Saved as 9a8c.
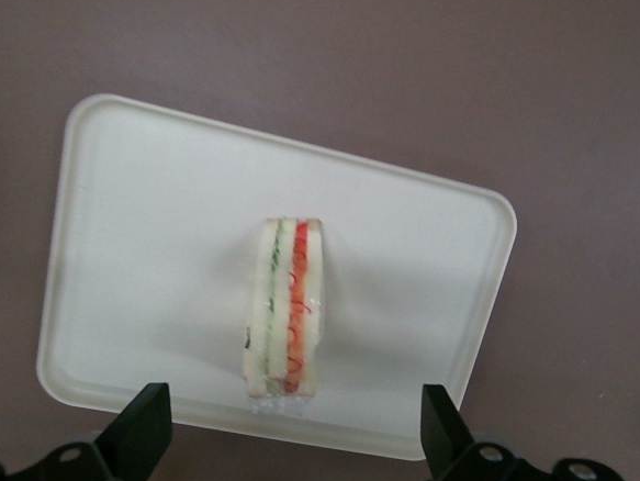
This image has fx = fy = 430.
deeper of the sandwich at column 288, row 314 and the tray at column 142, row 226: the tray
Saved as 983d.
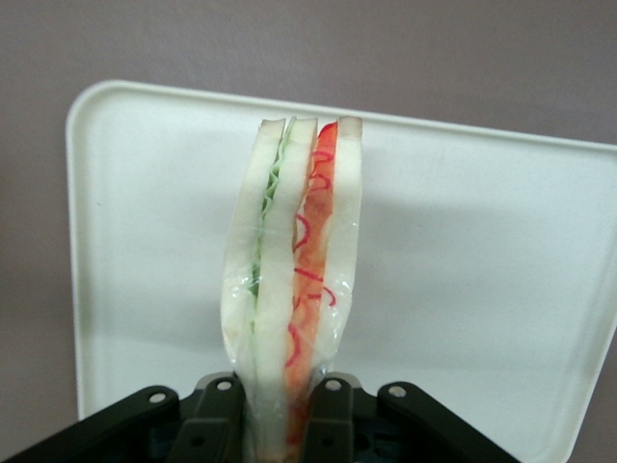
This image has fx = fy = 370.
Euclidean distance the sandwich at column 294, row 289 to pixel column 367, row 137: 14.0 centimeters
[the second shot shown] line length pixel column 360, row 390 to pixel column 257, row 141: 11.2 centimeters
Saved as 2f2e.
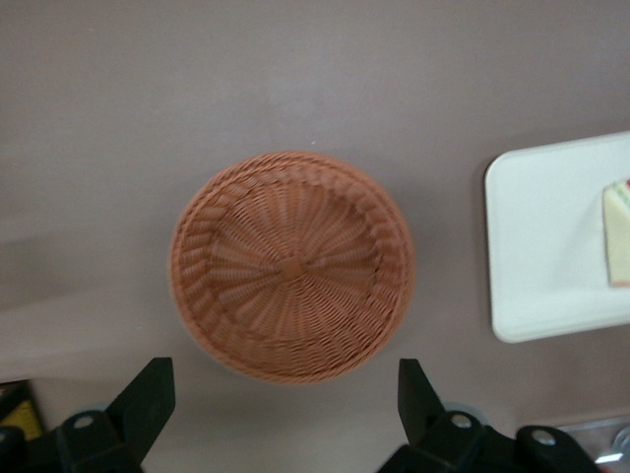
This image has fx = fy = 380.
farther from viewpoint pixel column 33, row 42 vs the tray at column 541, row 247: the tray at column 541, row 247
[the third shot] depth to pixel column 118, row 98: 45.2 centimeters
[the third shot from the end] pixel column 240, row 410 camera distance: 39.2 centimeters
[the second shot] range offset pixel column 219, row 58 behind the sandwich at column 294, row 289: 9.4 centimeters
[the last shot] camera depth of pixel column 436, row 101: 46.8 centimeters
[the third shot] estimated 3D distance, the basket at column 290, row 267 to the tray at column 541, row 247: 34.2 centimeters
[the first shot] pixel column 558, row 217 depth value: 38.1 centimeters
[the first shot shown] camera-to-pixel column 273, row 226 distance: 35.5 centimeters
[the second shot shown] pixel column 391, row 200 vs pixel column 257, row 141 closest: pixel column 257, row 141
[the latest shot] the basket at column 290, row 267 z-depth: 49.9 centimeters
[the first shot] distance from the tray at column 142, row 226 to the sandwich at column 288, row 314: 15.0 centimeters
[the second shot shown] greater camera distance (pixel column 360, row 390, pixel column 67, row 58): pixel column 67, row 58
